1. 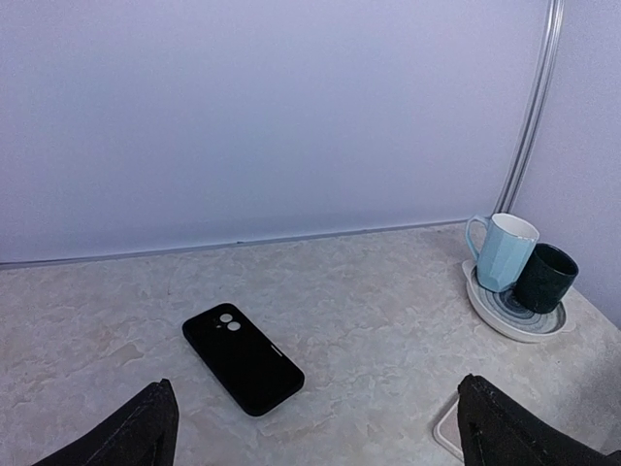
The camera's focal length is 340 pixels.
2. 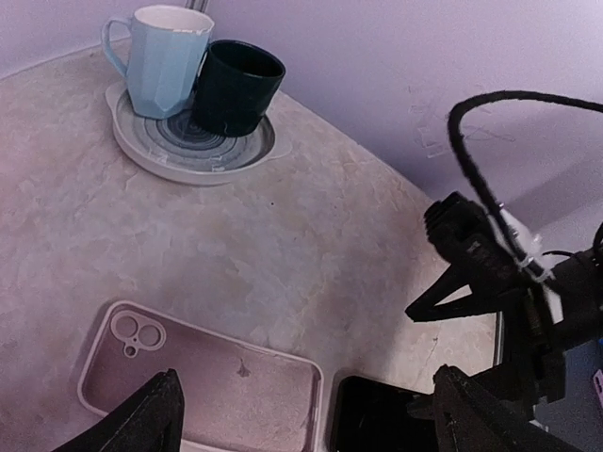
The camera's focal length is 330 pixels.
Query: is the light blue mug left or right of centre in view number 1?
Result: Right.
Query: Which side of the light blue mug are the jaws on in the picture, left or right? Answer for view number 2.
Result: Right.
